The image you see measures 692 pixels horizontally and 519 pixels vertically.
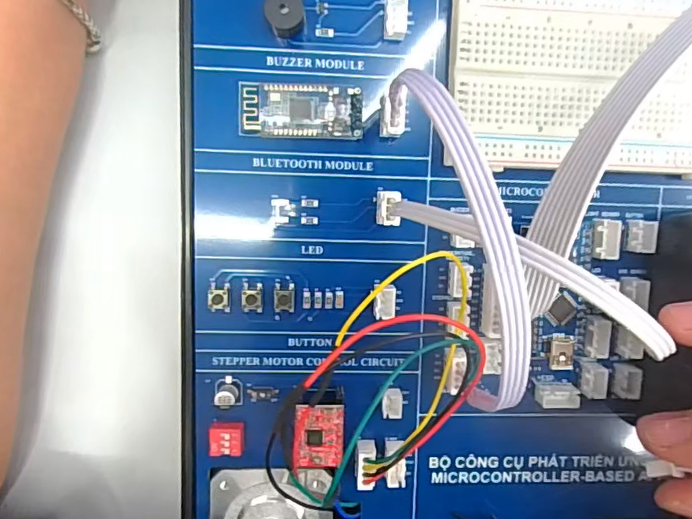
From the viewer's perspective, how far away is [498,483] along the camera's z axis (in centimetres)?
18.2

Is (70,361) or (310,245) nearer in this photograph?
(310,245)

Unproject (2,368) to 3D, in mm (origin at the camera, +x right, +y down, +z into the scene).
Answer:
(-116, 37, 181)

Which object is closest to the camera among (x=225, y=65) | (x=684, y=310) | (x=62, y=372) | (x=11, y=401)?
(x=684, y=310)

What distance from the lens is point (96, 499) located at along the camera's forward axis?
21.6 cm

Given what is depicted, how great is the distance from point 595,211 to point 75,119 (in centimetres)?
18.7

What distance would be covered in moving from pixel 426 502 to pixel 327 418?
0.175ft

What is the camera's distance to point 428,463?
0.18m

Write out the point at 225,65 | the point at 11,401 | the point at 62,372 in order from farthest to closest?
the point at 62,372 → the point at 11,401 → the point at 225,65

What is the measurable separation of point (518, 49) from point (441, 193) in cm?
4.9

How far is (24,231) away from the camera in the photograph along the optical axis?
0.18 m

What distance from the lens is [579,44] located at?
155mm

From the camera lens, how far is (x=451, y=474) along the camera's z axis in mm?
181

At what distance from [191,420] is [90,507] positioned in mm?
82

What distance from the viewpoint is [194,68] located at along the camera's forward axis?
0.524 feet

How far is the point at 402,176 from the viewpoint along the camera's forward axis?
16.8 cm

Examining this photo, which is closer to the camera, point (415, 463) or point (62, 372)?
point (415, 463)

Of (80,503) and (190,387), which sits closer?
(190,387)

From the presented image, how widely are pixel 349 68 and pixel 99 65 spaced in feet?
0.32

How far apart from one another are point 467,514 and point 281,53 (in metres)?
0.17

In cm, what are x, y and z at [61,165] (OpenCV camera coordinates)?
(-10.4, -3.5, 19.5)

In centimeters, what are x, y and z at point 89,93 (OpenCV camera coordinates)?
(-9.4, -6.1, 19.4)

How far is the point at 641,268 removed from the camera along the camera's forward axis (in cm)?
17.4
